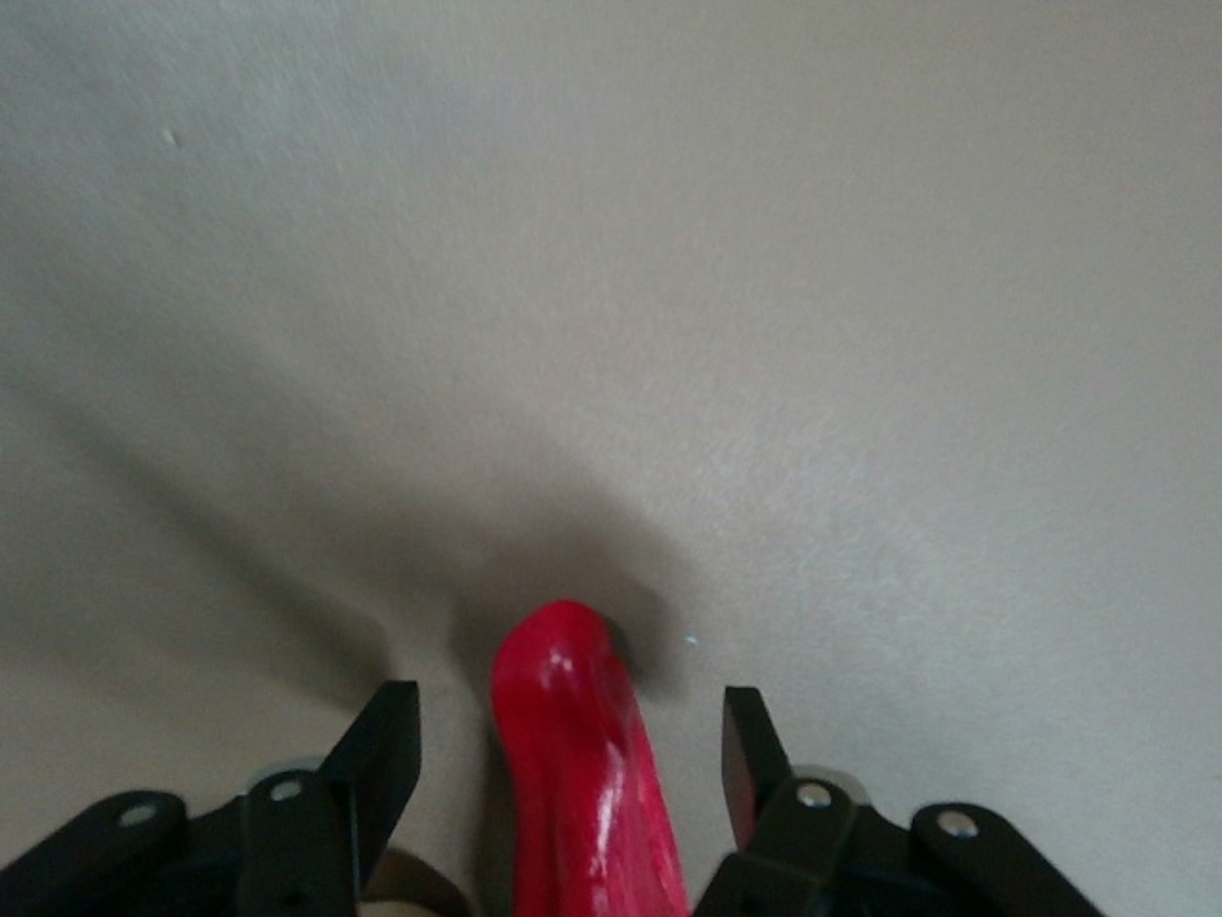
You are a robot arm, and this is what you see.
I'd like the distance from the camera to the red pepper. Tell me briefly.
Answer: Roughly 5.5 in.
